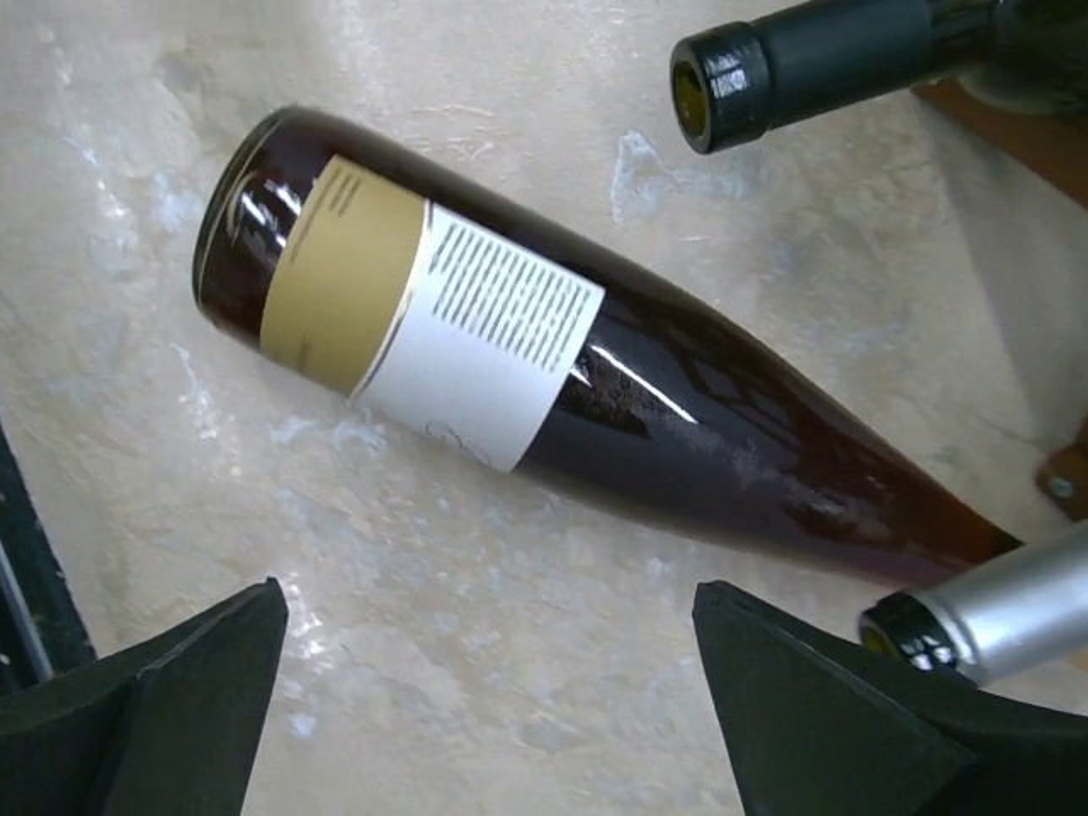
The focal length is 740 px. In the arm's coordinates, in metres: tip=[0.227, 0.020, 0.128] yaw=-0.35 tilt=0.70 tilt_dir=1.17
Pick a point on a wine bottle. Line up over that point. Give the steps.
Wine bottle: pixel (395, 281)
Spot straight below the gripper: (476, 502)
Error right in the image ≈ -0.022 m
Error up in the image ≈ 0.070 m
Image right, in the arm's axes = (cos(yaw), sin(yaw)) = (cos(-0.35), sin(-0.35)) = (0.939, -0.343)
Image up, in the arm's axes = (-sin(yaw), cos(yaw)) = (0.343, 0.939)
Move = error right × image right + error up × image up = -0.022 × (0.939, -0.343) + 0.070 × (0.343, 0.939) = (0.003, 0.073) m
New position = tip + move = (0.227, 0.020) + (0.003, 0.073) = (0.230, 0.093) m
Length of the move = √(0.003² + 0.073²) = 0.073 m
Lined up already (within 0.02 m)? 0.073 ≥ 0.02, so no
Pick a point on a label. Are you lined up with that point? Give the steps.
Label: pixel (430, 318)
Spot straight below the gripper: (476, 502)
Error right in the image ≈ -0.013 m
Error up in the image ≈ 0.060 m
Image right, in the arm's axes = (cos(yaw), sin(yaw)) = (cos(-0.35), sin(-0.35)) = (0.939, -0.343)
Image up, in the arm's axes = (-sin(yaw), cos(yaw)) = (0.343, 0.939)
Move = error right × image right + error up × image up = -0.013 × (0.939, -0.343) + 0.060 × (0.343, 0.939) = (0.008, 0.061) m
New position = tip + move = (0.227, 0.020) + (0.008, 0.061) = (0.235, 0.081) m
Length of the move = √(0.008² + 0.061²) = 0.062 m
Lined up (within 0.02 m)? 0.062 ≥ 0.02, so no
